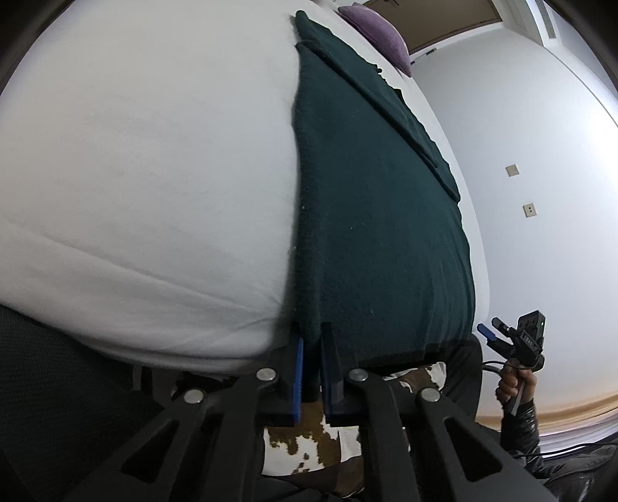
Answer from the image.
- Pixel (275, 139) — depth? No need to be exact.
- 14 cm
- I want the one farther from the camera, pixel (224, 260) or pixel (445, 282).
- pixel (445, 282)
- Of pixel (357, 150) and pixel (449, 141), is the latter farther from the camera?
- yes
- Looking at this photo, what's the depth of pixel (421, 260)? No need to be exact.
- 22 cm
